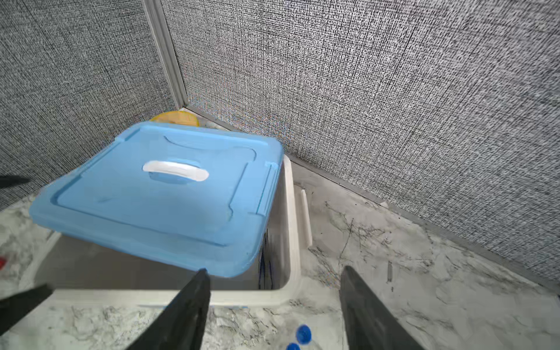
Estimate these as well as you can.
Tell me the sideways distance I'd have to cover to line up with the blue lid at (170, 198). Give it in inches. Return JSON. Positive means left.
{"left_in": 5.9}
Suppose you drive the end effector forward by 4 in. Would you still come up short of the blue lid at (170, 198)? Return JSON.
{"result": true}
